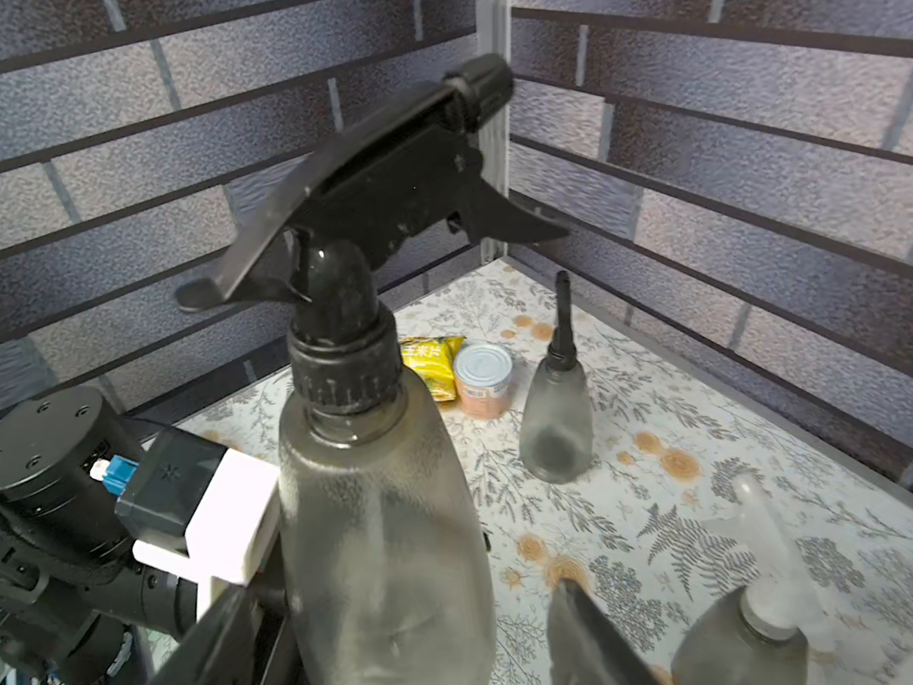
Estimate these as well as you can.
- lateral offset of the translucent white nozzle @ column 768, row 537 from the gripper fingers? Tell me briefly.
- 23.3 cm to the right or so.
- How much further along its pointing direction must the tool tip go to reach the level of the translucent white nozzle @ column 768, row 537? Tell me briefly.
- 16.9 cm forward.
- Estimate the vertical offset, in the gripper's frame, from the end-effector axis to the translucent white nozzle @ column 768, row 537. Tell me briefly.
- Move 16.8 cm down.
